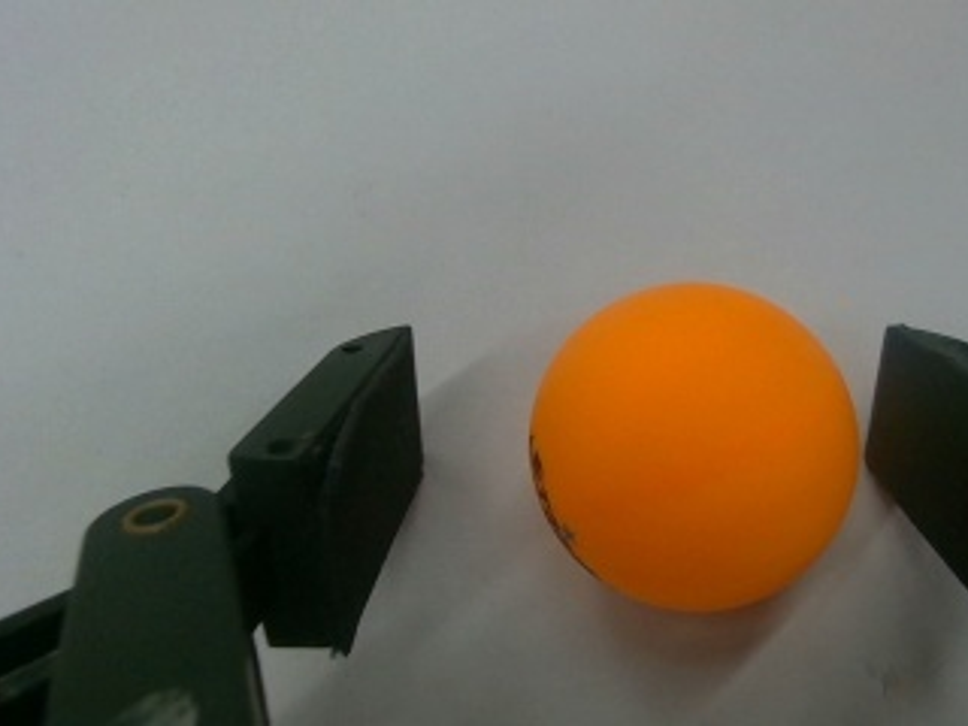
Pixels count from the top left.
- the orange ball near column 697, row 428 range from camera (metres): 0.07
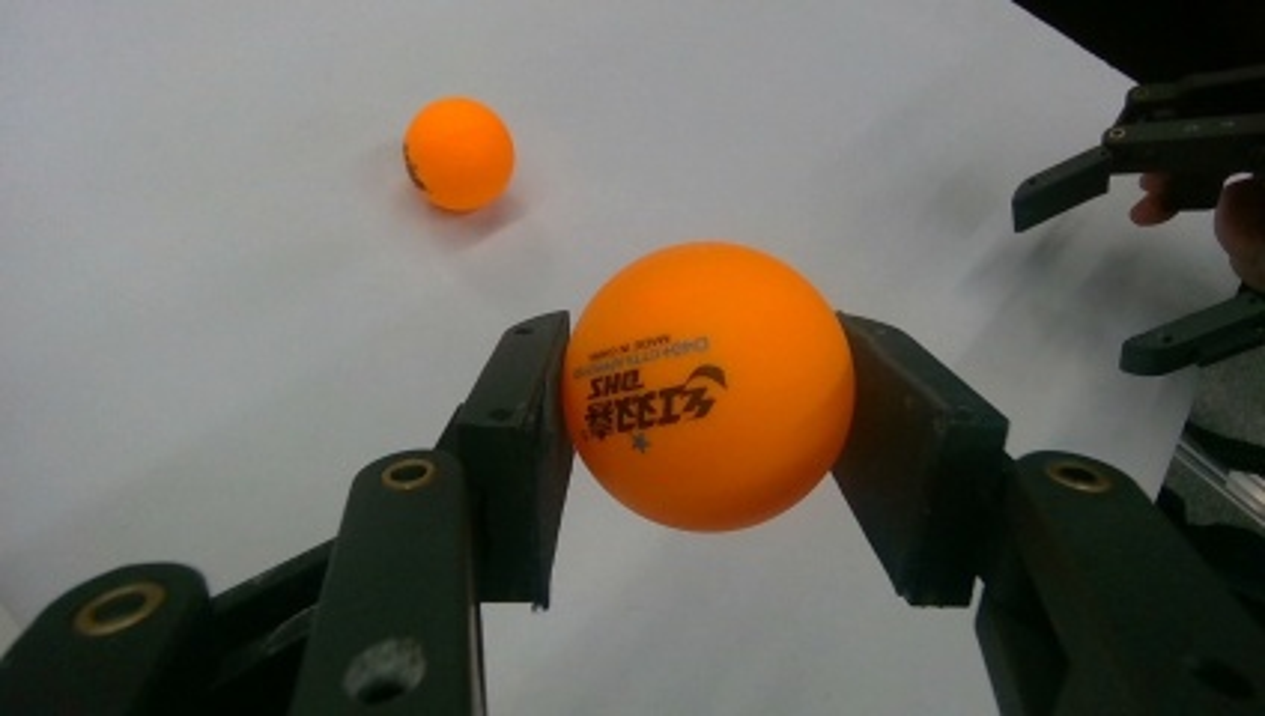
- the orange ping-pong ball near column 708, row 383 range from camera (metres): 0.08
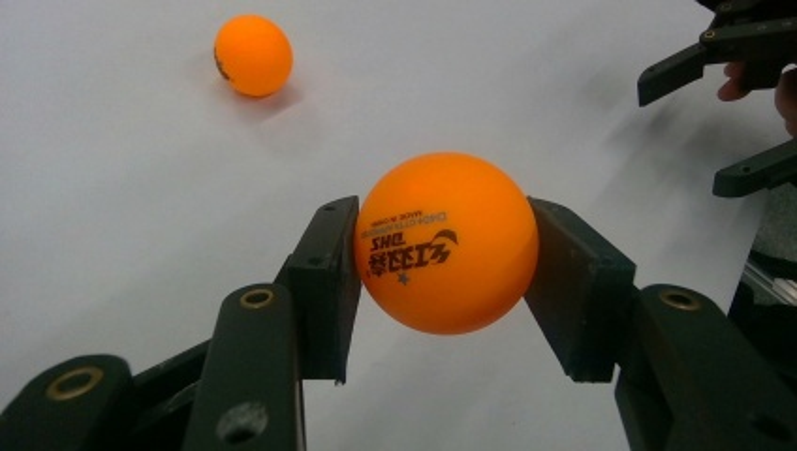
- the ball near column 446, row 239 range from camera (metres): 0.08
